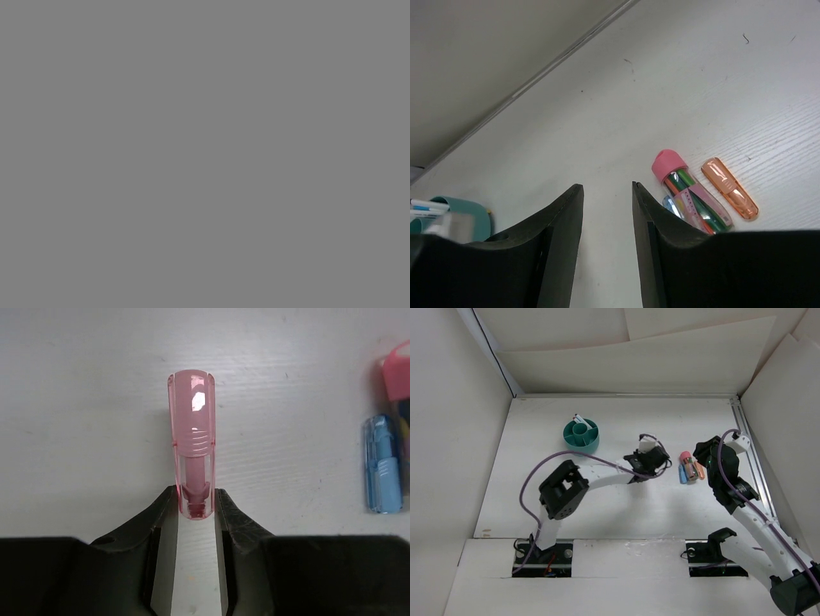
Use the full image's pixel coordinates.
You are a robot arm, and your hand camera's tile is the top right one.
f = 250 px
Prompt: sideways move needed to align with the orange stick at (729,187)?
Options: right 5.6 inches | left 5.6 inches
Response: right 5.6 inches

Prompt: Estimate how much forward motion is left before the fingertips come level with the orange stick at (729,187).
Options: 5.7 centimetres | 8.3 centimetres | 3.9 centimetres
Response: 8.3 centimetres

